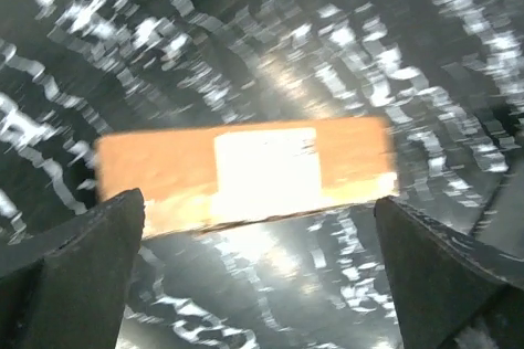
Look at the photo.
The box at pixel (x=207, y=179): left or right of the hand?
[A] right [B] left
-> B
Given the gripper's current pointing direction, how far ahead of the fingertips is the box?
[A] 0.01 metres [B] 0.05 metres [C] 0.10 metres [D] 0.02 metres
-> C
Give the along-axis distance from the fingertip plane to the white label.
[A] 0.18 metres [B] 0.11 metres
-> B
